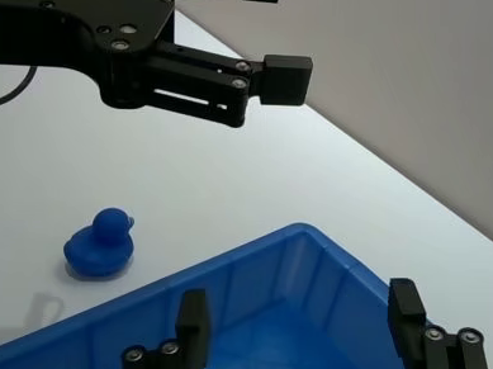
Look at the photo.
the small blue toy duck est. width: 5.8 cm
